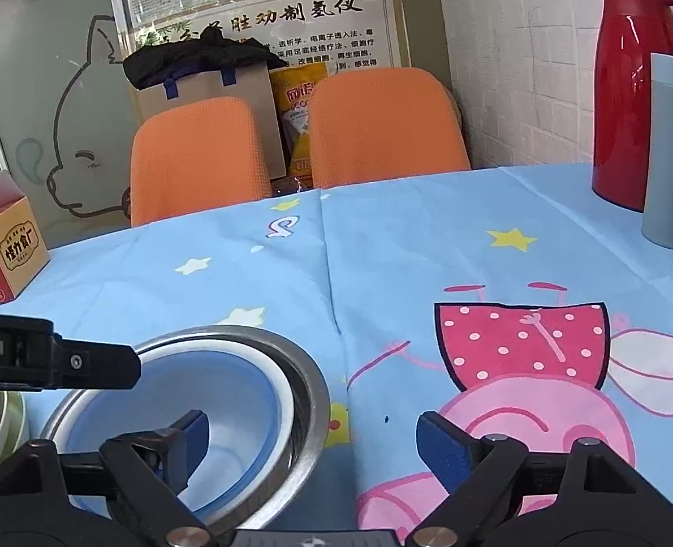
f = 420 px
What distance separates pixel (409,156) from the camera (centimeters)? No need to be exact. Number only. 95
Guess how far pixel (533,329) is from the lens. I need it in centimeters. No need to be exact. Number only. 25
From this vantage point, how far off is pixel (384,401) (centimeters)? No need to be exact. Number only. 21
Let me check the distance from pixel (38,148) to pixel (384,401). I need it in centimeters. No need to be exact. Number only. 177
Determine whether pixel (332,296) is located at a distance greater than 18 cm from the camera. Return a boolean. true
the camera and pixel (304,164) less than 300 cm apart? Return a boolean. true
